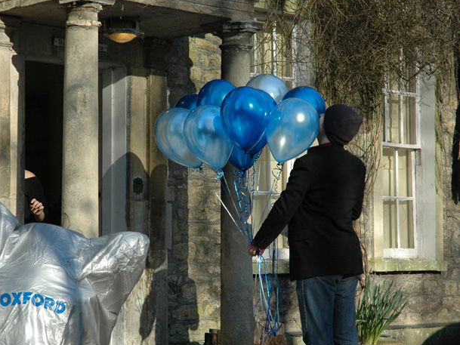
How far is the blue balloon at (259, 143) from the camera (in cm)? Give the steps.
Edges: (265, 133), (248, 154)
Actual span: about 18.6 cm
Span in the image = sqrt((265 - 248)^2 + (154 - 133)^2) = 27 px
Focal length: about 1470 px
Depth = focal length * actual span / span in the image = 1470 * 18.6 / 27 = 1012.7 cm
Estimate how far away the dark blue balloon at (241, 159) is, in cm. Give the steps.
Edges: (230, 155), (253, 165)
Actual span: about 18.2 cm
Span in the image = sqrt((253 - 230)^2 + (165 - 155)^2) = 25 px
Depth = focal length * actual span / span in the image = 1470 * 18.2 / 25 = 1070.2 cm
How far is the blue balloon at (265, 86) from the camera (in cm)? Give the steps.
Edges: (252, 77), (284, 95)
Actual span: about 27.8 cm
Span in the image = sqrt((284 - 252)^2 + (95 - 77)^2) = 37 px
Depth = focal length * actual span / span in the image = 1470 * 27.8 / 37 = 1104.5 cm
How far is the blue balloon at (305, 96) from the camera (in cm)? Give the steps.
Edges: (286, 93), (326, 110)
Actual span: about 30.7 cm
Span in the image = sqrt((326 - 286)^2 + (110 - 93)^2) = 43 px
Depth = focal length * actual span / span in the image = 1470 * 30.7 / 43 = 1049.5 cm
